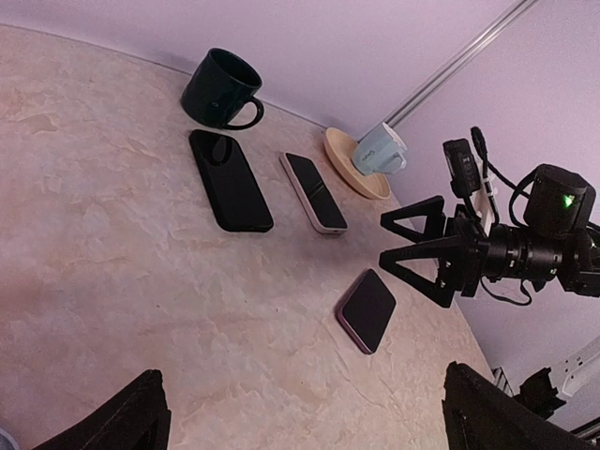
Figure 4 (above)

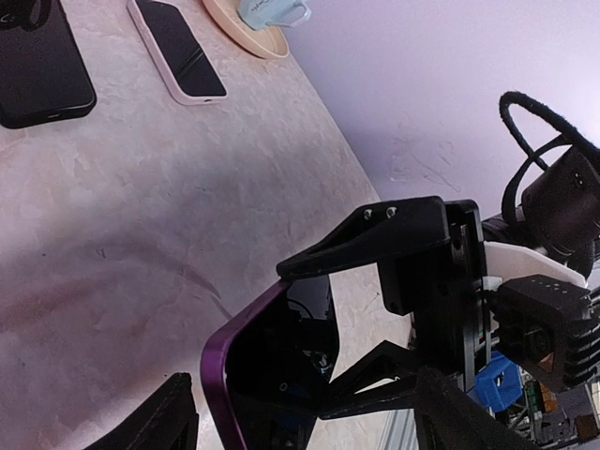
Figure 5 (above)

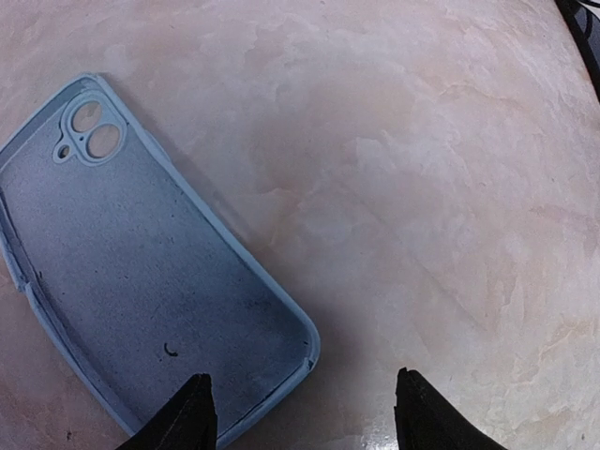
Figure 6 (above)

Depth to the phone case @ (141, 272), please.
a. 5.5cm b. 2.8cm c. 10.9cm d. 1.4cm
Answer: c.
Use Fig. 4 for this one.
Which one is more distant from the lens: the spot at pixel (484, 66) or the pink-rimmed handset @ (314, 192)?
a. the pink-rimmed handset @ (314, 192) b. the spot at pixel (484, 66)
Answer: b.
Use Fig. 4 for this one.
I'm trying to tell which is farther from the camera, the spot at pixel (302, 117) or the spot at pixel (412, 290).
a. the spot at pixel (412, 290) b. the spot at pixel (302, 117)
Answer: b.
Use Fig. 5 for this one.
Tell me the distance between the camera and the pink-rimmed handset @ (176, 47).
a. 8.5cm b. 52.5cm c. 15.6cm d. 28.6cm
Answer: d.
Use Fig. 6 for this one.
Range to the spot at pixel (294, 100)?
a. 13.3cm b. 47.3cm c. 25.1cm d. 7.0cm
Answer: a.
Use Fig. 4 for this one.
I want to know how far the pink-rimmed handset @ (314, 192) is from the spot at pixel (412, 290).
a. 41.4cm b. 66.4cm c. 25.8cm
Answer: c.
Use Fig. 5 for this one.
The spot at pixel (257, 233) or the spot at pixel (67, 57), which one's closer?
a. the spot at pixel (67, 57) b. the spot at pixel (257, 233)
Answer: a.
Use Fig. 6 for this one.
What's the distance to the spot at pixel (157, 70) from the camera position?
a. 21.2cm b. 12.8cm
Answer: b.
